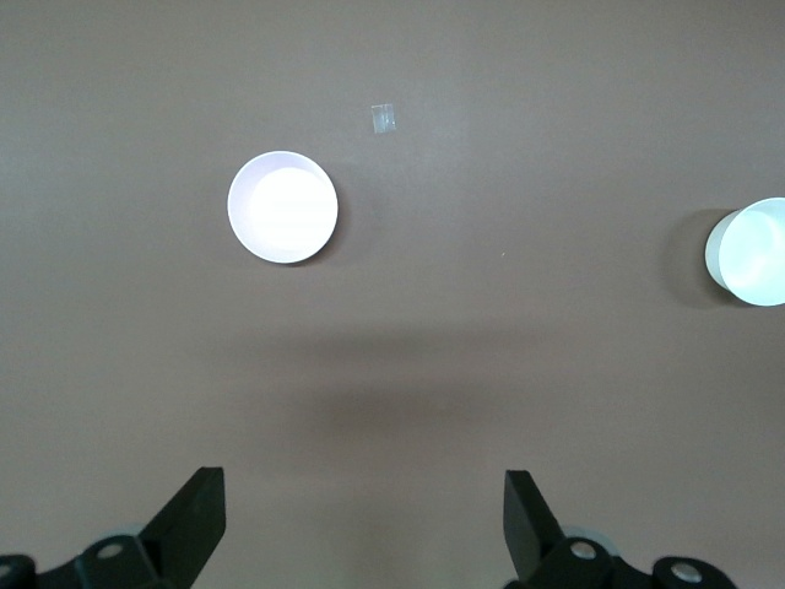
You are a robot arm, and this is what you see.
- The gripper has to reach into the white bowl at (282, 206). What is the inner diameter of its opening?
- Roughly 4.5 in.
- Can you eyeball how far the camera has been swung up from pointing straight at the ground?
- Roughly 9 deg.
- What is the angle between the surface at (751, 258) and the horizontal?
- Roughly 8 deg.
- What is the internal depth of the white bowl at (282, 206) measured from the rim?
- Roughly 0.9 in.
